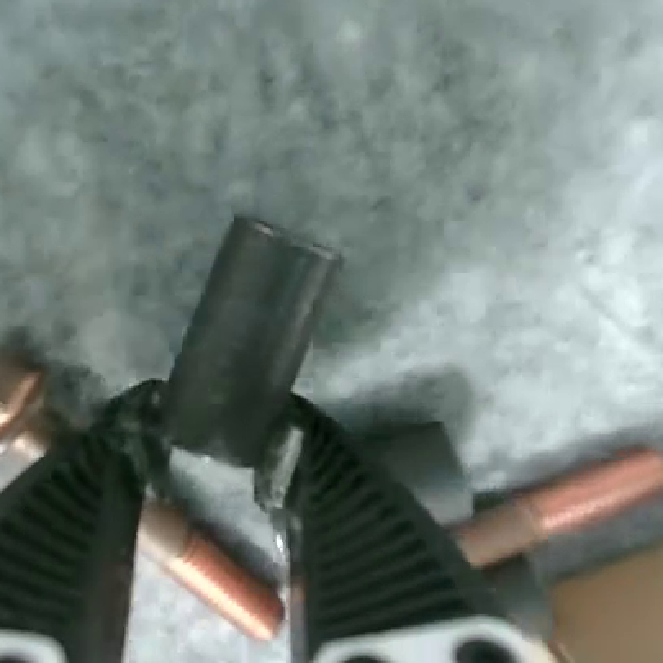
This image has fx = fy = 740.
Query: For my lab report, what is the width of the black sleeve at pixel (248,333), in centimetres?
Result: roughly 1.8 cm
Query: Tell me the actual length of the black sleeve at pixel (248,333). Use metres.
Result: It comes to about 0.036 m.
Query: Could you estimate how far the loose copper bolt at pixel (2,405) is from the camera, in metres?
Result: 0.113 m.
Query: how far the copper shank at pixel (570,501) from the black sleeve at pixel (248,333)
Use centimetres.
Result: That's roughly 7.5 cm.
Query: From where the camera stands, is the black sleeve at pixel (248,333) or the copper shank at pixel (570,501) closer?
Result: That's the black sleeve.
